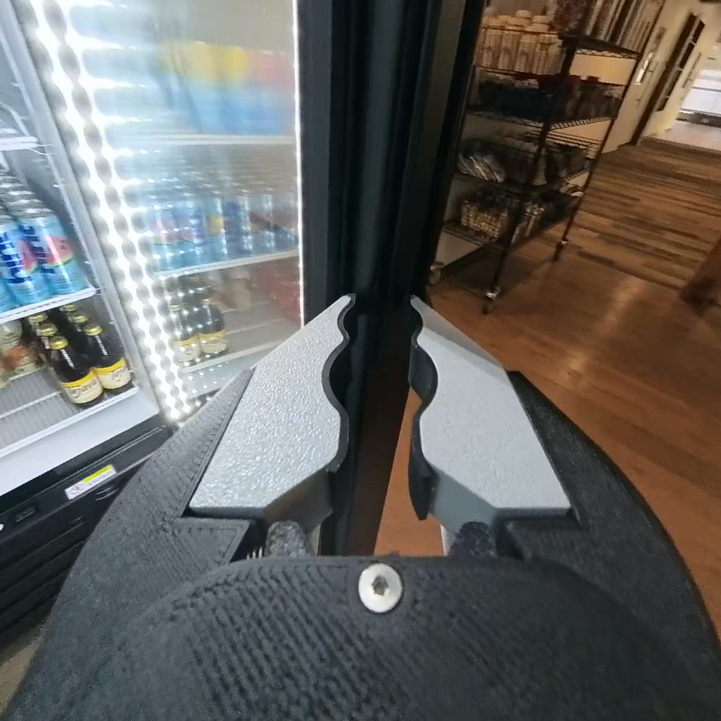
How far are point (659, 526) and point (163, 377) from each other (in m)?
0.944

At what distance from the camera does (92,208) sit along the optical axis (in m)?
0.625

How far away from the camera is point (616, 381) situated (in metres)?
1.809

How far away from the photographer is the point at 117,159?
575 millimetres

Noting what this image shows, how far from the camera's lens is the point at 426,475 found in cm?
7.2

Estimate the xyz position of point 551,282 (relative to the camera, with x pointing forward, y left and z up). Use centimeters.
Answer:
(256.8, -140.9, 59.0)

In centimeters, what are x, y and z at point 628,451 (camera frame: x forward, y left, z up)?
(150.2, -112.1, -36.5)

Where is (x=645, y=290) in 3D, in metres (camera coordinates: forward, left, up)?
(2.558, -2.113, 0.530)

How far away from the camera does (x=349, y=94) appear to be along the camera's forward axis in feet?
0.371

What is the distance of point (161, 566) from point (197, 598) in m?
0.011

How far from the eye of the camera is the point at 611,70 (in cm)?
259.3

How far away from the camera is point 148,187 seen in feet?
2.024

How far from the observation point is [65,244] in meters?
0.723

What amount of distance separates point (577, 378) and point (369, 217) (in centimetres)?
201.6

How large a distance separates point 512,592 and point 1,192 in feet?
3.493

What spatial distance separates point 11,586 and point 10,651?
242 millimetres

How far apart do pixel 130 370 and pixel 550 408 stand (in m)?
1.062

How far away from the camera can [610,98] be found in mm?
1928
